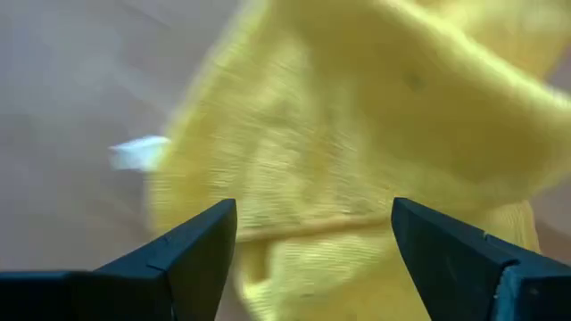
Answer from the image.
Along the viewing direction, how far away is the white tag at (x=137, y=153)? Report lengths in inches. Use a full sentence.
The distance between the camera and the white tag at (x=137, y=153) comes out to 6.9 inches.
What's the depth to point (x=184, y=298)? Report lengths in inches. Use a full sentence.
Point (x=184, y=298) appears at a camera distance of 2.6 inches.
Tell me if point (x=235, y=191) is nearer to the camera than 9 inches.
Yes
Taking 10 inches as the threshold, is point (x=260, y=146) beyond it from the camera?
No
